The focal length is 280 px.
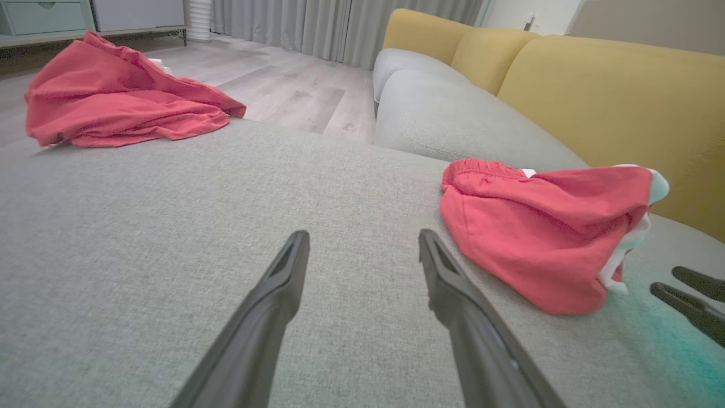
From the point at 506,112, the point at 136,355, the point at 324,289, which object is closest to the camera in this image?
the point at 136,355

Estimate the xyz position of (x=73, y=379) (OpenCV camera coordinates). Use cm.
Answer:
(-14.1, 8.0, 12.5)

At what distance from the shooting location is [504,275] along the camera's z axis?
20.9 centimetres

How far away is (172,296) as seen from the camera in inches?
6.51

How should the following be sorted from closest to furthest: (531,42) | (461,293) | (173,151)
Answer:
(461,293)
(173,151)
(531,42)

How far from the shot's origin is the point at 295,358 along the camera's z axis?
0.154 meters

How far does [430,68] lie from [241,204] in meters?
1.656

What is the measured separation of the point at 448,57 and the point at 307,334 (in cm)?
287.1

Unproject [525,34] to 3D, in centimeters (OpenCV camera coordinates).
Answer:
(86.9, -98.2, 144.2)

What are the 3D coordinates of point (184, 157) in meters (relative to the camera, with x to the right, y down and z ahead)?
(-0.190, -0.063, 0.289)

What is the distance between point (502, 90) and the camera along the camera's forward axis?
1.469m

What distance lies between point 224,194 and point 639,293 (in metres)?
0.396

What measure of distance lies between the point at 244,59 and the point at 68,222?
278.2 cm

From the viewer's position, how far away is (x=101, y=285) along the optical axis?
0.530ft

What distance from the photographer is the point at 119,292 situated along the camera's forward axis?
16.1 cm

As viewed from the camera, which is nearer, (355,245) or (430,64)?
(355,245)

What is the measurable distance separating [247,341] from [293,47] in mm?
3955

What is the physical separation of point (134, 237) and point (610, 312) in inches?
14.81

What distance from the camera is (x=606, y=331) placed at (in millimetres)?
208

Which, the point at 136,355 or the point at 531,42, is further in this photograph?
the point at 531,42

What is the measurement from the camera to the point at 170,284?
17.1 centimetres

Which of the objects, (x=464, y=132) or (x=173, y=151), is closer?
(x=173, y=151)

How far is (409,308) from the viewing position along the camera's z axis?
0.190 meters
